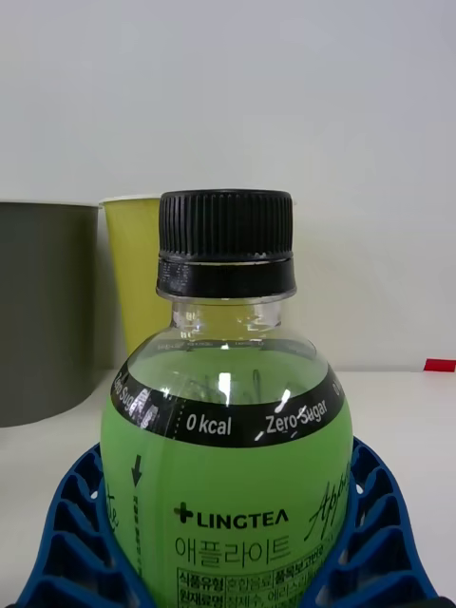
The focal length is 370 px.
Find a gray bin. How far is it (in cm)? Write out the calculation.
Location: (47, 264)
Edge pixels: (48, 203), (48, 415)
Size in the image = 415 - 203 = 212 px
Actual size ≈ 22.4 cm
Depth = focal length × actual size / size in the image = 370 × 22.4 / 212 = 39.1 cm
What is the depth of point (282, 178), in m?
0.473
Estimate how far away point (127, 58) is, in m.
0.438
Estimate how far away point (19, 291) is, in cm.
35.0
